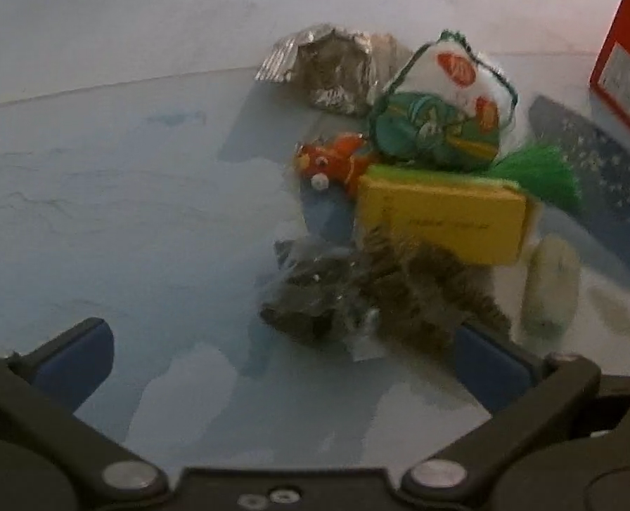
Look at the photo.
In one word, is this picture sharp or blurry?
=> Blurry
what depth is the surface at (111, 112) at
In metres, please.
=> 0.265m
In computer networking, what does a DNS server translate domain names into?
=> IP addresses
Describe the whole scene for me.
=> A dark two-jawed gripper faces a pale blue-grey surface with a cluster of small items on it. Among them are a yellow box, a small orange toy-like figure, crumpled silver foil, a green and white package, and something brown in clear plastic. Part of a red object shows at the upper right edge.
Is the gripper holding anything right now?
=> No, its jaws are open and there is nothing gripped between them.
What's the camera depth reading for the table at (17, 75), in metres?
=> 0.279m
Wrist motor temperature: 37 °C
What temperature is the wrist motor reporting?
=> The wrist motor is reporting 37 °C.
